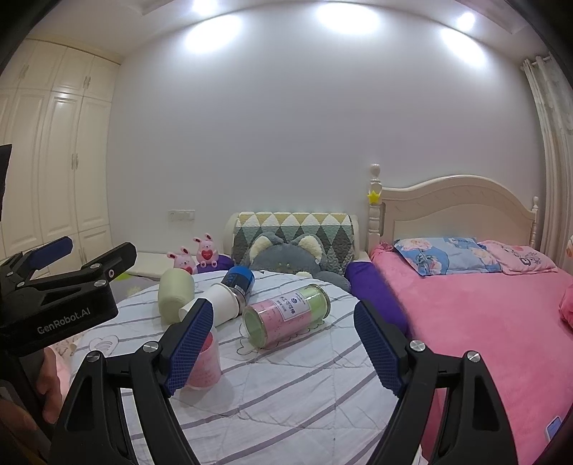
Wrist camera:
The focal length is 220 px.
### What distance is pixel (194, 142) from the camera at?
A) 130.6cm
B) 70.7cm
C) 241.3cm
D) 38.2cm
A

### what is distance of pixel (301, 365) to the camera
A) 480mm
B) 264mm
B

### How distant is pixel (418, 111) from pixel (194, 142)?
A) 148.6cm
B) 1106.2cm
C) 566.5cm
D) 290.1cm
A

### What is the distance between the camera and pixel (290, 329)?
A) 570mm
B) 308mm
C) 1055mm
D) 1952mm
B

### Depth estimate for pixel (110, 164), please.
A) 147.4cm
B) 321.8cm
A

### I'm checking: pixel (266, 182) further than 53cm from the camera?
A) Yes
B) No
A

